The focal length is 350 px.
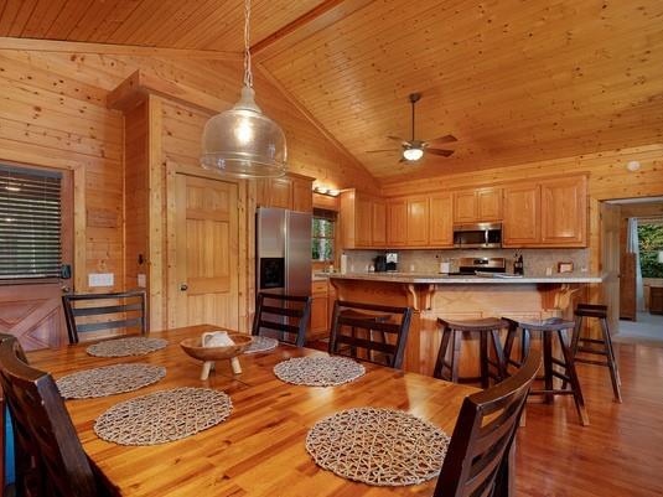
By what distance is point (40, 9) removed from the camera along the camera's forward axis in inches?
106

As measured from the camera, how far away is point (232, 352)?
1.38 meters

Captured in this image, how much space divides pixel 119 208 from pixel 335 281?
2.40m

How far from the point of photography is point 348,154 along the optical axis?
6.23 metres

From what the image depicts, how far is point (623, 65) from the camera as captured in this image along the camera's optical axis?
3.55m

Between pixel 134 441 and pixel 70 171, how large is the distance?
11.2 ft

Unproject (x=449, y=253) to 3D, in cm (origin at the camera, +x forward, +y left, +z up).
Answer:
(618, -208, -9)

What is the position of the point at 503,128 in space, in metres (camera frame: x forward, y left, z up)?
(4.74, -2.34, 1.63)

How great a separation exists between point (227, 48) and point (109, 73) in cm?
131

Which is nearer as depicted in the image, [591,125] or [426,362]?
[426,362]

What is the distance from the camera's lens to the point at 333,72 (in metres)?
4.59

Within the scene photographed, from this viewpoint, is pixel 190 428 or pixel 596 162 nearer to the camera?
pixel 190 428

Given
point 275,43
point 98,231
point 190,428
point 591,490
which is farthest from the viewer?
point 275,43

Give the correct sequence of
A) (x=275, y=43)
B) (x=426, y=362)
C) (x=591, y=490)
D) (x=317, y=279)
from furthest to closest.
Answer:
(x=317, y=279) > (x=275, y=43) > (x=426, y=362) > (x=591, y=490)

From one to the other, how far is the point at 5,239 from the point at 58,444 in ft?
10.7

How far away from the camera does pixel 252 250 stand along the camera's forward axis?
4.30 meters

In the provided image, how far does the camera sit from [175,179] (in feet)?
11.7

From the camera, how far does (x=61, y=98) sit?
3291 mm

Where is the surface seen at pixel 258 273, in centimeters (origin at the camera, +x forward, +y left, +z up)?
(434, 90, -31)

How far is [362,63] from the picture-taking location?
4.31 metres

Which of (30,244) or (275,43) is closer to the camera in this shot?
(30,244)

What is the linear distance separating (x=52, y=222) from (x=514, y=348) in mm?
4364

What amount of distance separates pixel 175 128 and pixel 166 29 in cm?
91
